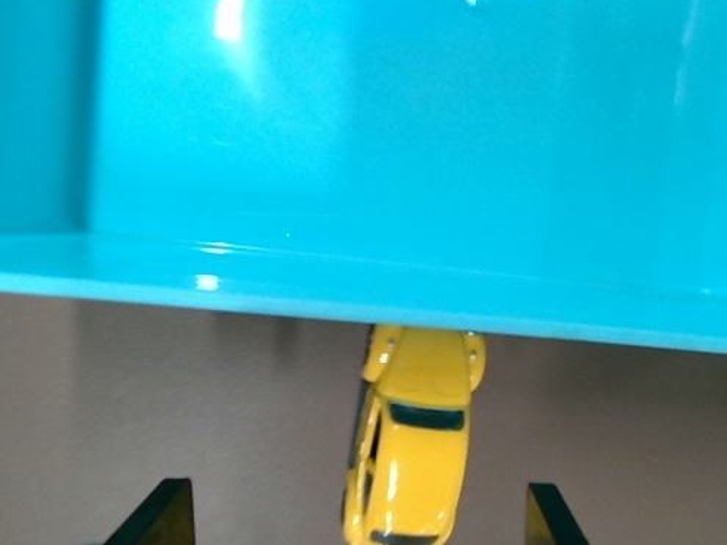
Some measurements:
Checking: how far is the point at column 699, row 359 from my camera right now?

25.0 cm

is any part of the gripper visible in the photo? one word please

yes

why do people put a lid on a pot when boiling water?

it keeps the heat in so the water boils faster.

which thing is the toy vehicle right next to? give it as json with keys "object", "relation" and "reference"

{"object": "yellow toy car", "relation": "next to", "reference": "blue tray"}

Camera-to-car located at column 409, row 457 range?

21.7 cm

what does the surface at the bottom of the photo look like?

a plain, brownish-grey surface

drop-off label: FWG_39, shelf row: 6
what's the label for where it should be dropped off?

FWG_39

